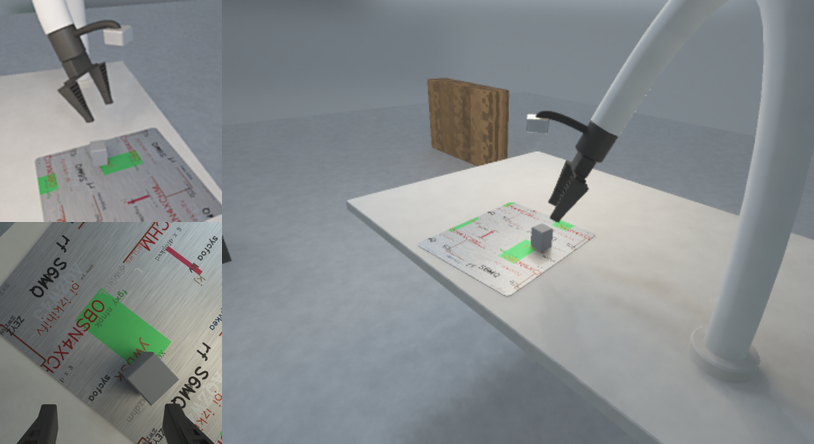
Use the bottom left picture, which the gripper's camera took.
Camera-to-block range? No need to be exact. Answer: I'd say 21 cm.
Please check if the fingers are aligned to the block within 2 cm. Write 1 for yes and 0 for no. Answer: 0
